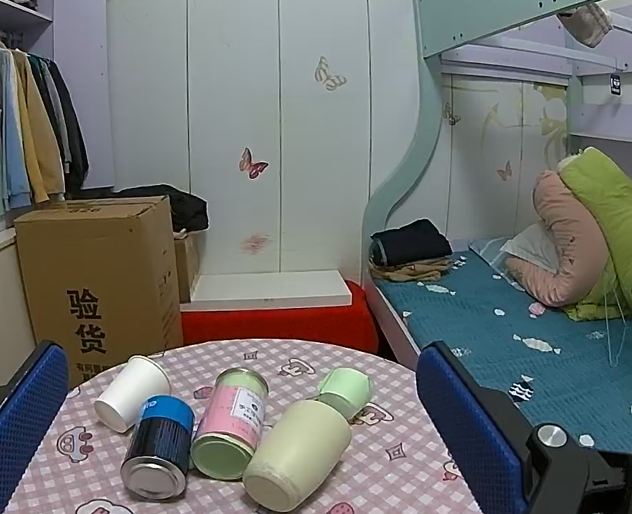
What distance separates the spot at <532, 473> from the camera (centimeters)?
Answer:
7.0 centimeters
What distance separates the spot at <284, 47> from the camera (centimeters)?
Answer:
167.6 centimeters
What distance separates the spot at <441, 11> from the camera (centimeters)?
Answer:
145.4 centimeters
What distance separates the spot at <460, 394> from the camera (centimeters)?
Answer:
9.5 centimeters
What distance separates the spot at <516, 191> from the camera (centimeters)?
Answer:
199.0 centimeters
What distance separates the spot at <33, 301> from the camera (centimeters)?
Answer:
113.0 centimeters
